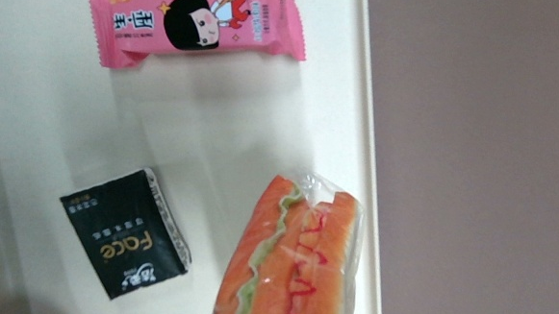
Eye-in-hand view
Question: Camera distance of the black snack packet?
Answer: approximately 22.7 cm

